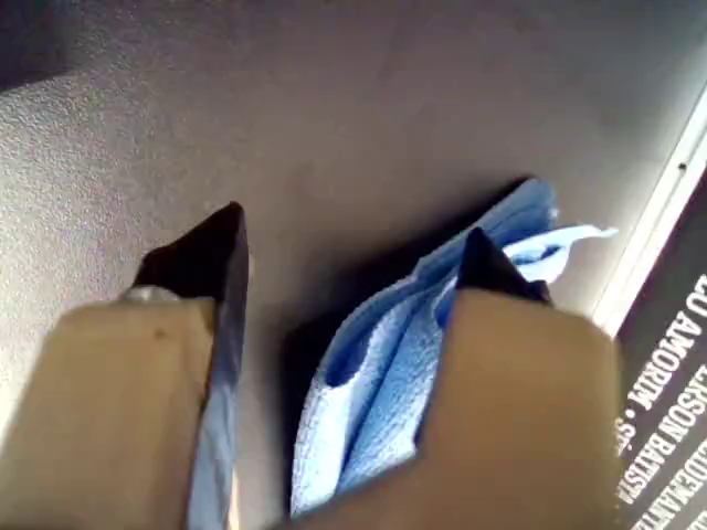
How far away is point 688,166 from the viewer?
17.67 inches

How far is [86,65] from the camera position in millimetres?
87

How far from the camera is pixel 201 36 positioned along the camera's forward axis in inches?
3.87

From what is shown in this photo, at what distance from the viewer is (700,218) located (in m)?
0.541

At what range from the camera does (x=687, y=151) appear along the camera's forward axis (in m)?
0.440

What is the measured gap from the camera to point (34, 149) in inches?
3.46

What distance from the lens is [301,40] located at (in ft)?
0.365

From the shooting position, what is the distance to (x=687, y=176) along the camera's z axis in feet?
1.492
